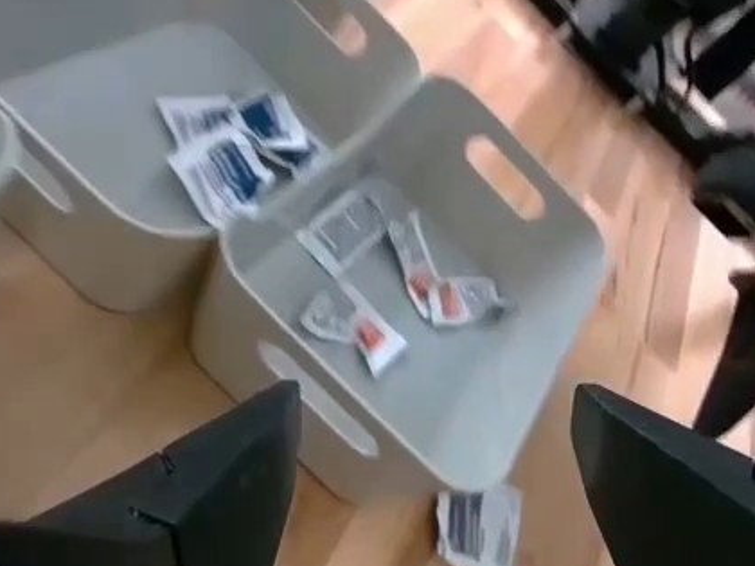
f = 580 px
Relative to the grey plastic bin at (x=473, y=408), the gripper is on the left.
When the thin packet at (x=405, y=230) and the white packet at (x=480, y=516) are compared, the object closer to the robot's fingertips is the white packet.
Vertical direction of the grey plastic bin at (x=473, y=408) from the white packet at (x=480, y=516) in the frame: up
